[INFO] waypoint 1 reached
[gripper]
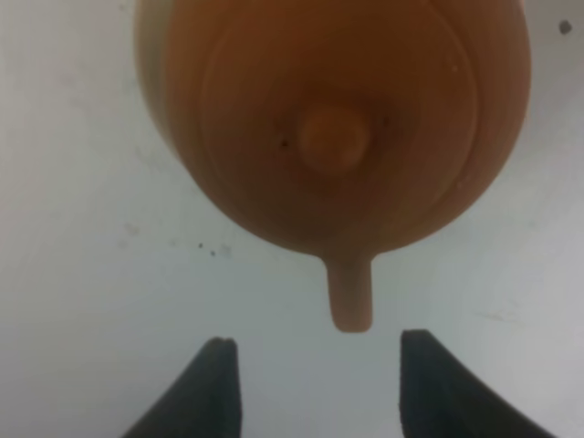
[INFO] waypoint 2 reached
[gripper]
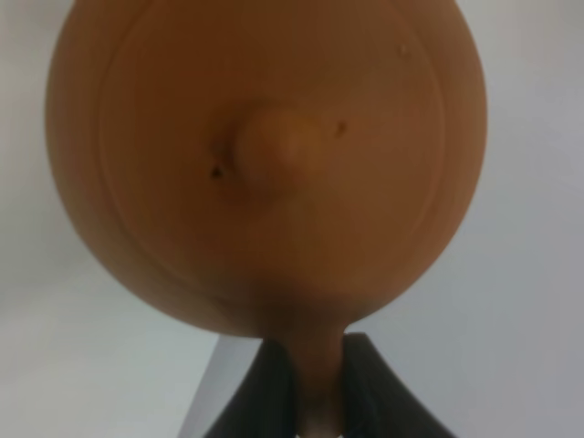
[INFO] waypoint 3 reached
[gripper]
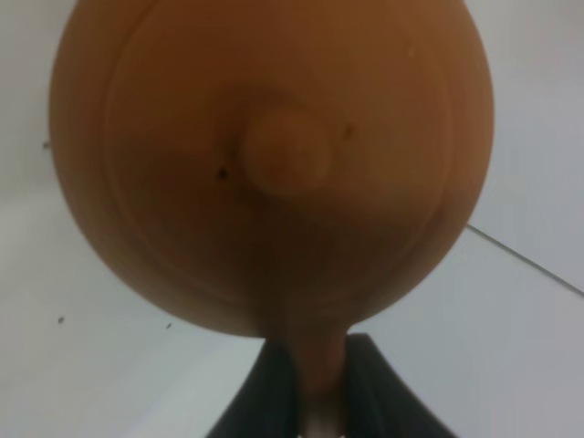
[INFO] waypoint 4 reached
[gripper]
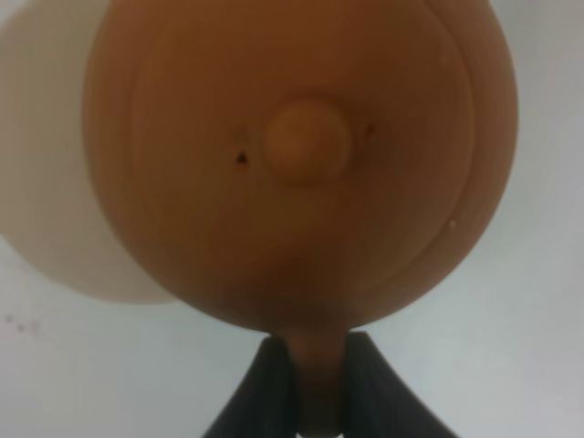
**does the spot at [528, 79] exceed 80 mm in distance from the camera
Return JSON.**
{"answer": true}

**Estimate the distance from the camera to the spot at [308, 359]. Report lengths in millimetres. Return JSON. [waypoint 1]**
{"answer_mm": 216}

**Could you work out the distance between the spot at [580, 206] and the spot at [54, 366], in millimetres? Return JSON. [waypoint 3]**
{"answer_mm": 340}

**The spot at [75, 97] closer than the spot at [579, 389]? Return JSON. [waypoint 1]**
{"answer": true}

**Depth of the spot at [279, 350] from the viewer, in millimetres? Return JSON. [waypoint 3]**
{"answer_mm": 107}

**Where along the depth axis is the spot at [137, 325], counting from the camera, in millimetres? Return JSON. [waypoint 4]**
{"answer_mm": 198}

